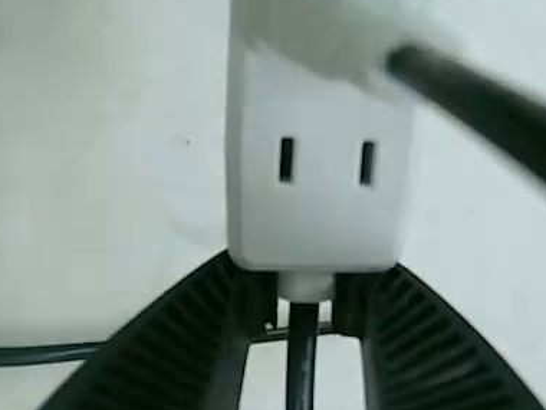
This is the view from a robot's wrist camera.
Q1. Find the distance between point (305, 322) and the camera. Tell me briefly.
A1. 4.9 inches.

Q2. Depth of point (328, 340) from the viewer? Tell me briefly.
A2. The depth is 9.1 inches.

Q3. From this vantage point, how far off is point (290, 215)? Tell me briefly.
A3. Approximately 4.3 inches.

